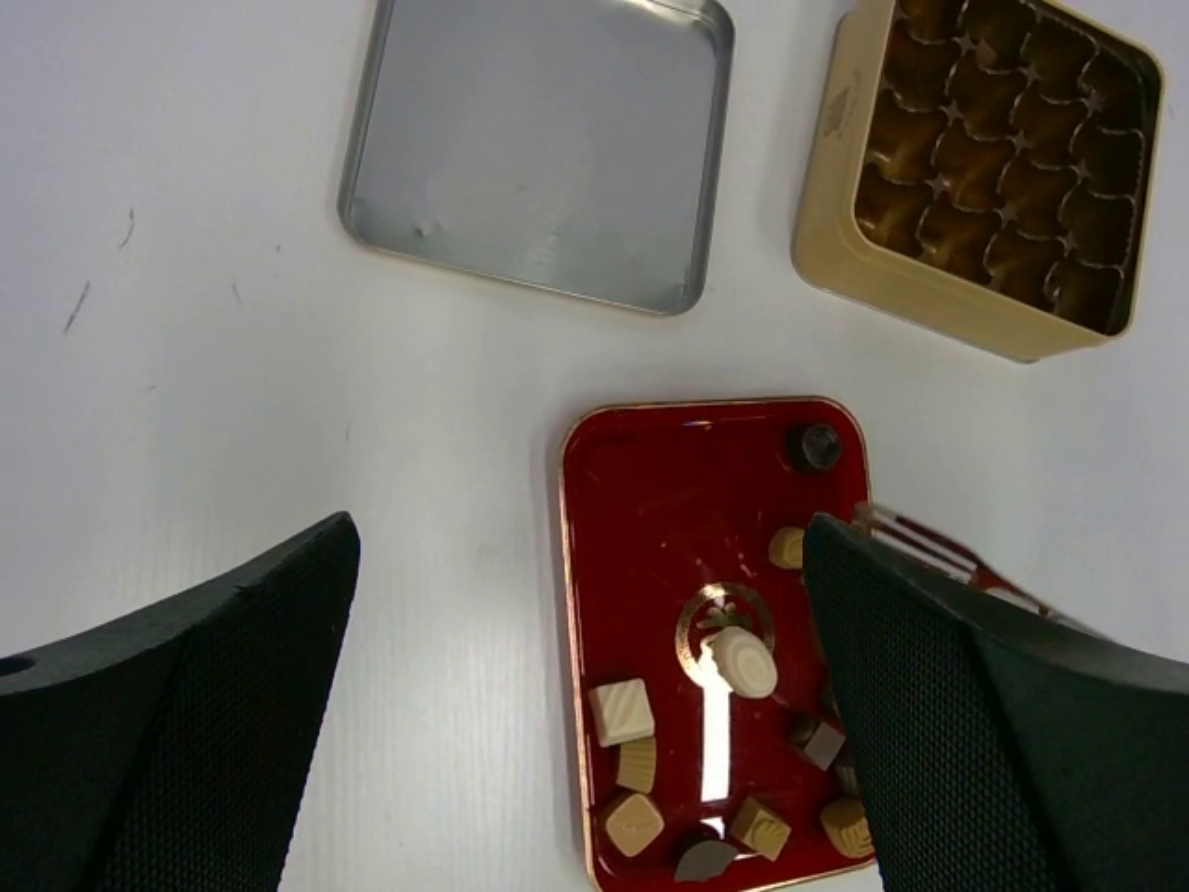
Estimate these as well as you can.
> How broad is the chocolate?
1.1 in
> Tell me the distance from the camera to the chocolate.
13.3 in
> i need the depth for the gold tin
14.7 in
